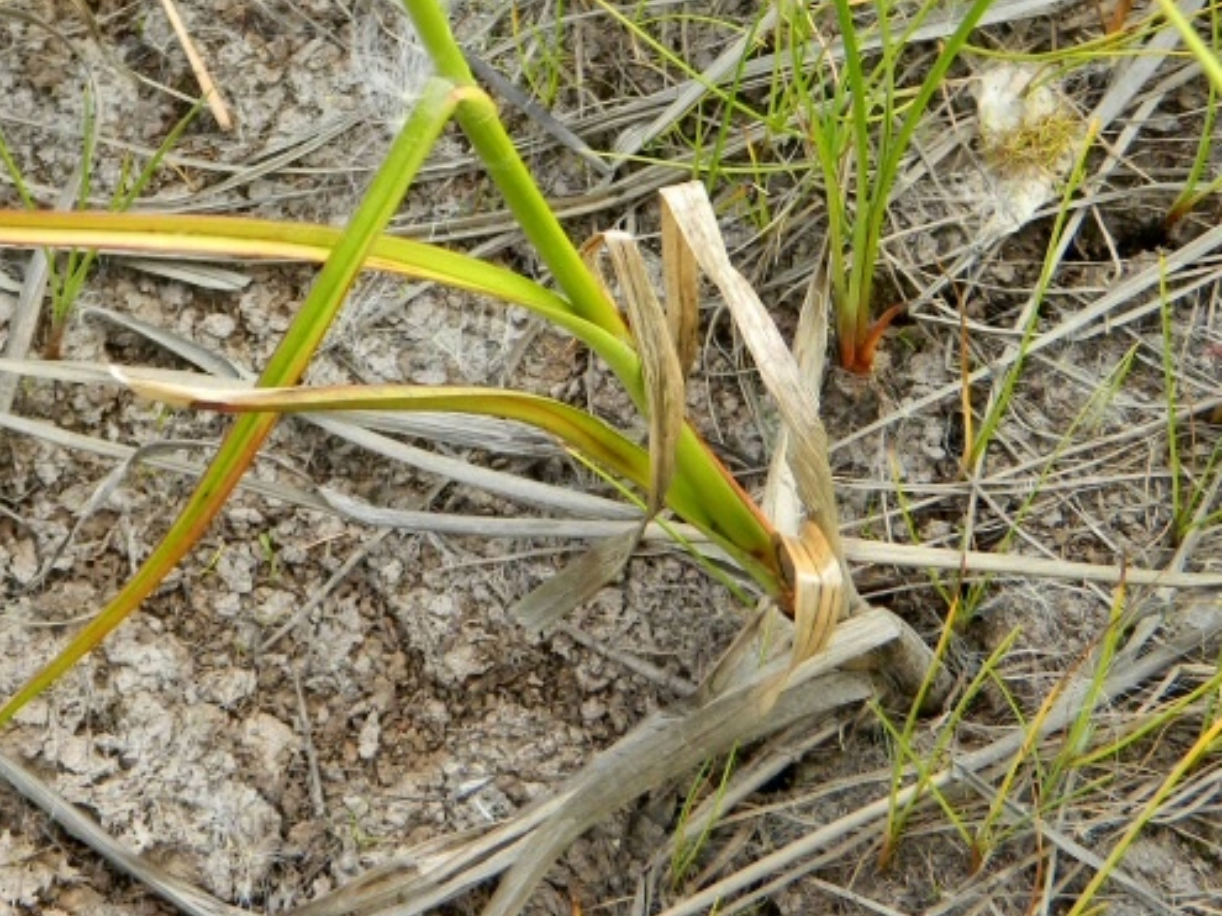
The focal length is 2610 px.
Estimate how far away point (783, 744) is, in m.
0.472
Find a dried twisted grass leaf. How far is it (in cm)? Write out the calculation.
Location: (660, 440)
Edges: (556, 623), (635, 243)
Size in pixels = √((635 − 556)² + (623 − 243)²) = 388 px
Actual size ≈ 6.3 cm
Depth = focal length × actual size ÷ size in pixels = 2610 × 6.3 ÷ 388 = 42.4 cm
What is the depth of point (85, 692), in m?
0.486
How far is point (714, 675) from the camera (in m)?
0.467
